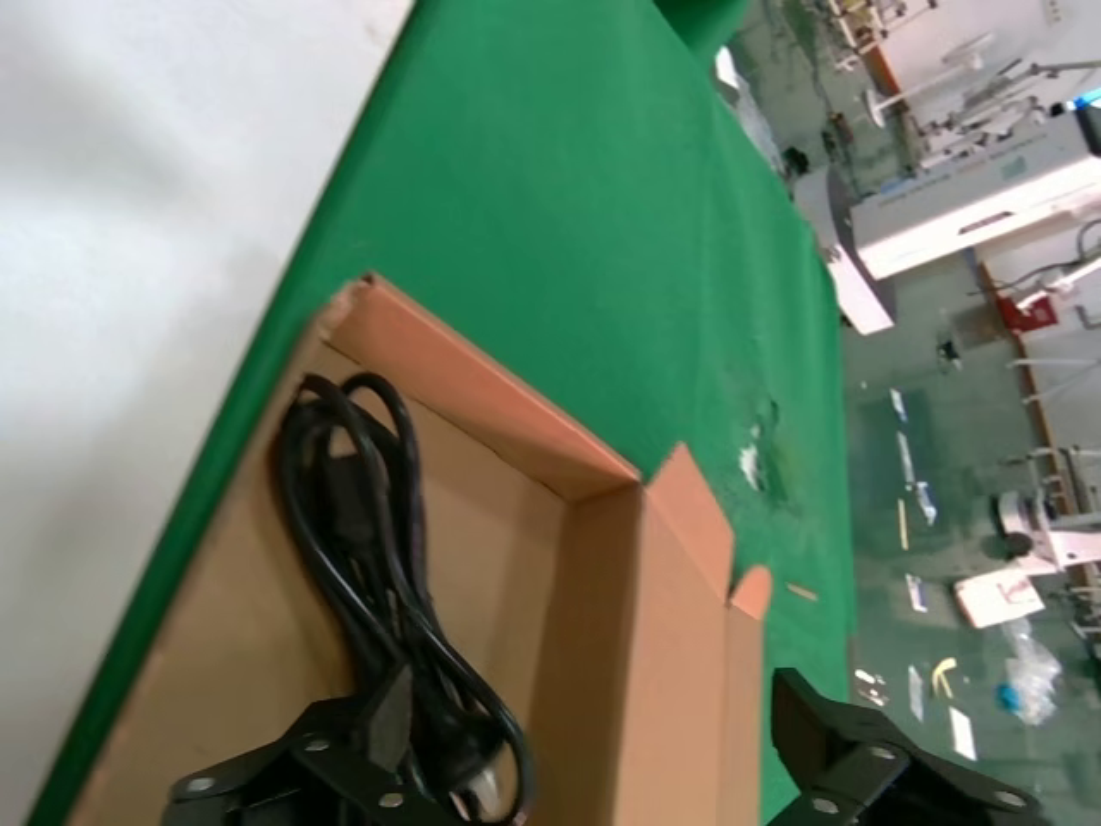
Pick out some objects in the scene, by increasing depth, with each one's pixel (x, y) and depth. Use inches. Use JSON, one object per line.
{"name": "black power cable", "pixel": [348, 470], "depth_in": 10.1}
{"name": "cardboard box", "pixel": [597, 603], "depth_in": 13.2}
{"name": "green cloth", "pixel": [566, 186], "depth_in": 18.4}
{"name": "white machine", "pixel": [1051, 167], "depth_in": 92.9}
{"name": "clear plastic bag", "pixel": [1033, 673], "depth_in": 157.6}
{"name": "red object", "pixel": [1041, 314], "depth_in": 266.5}

